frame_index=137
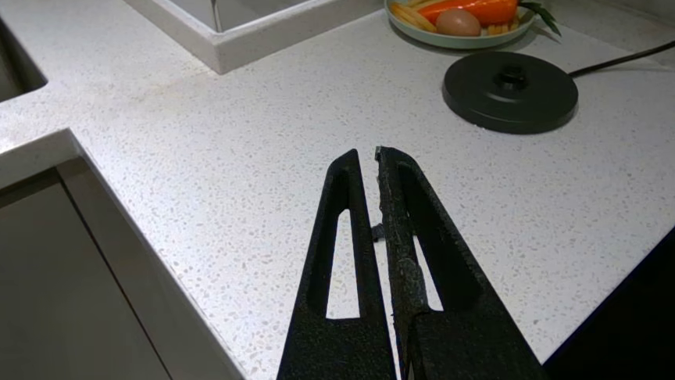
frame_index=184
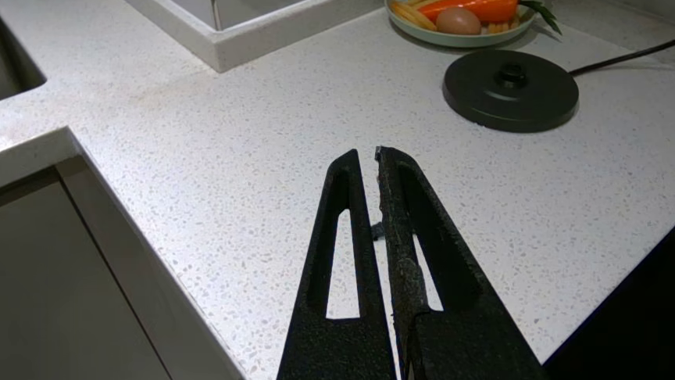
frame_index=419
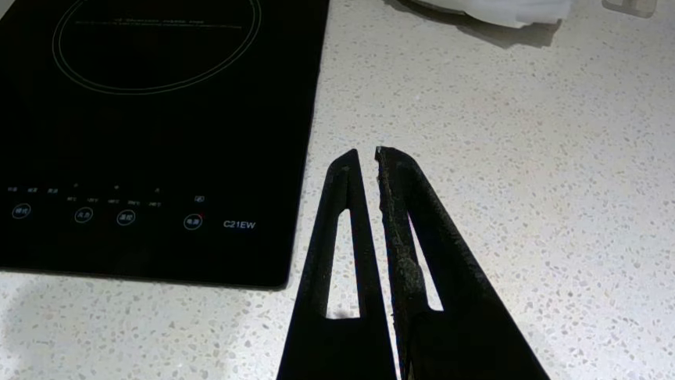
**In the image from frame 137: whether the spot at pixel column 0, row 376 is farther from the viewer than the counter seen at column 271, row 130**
yes

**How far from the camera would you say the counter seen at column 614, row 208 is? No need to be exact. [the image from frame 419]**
I'd say 35 cm.

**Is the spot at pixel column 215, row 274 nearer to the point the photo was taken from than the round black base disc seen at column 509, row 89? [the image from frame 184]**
yes

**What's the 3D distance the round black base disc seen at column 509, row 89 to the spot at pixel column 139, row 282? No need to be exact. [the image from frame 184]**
Somewhere around 58 cm.

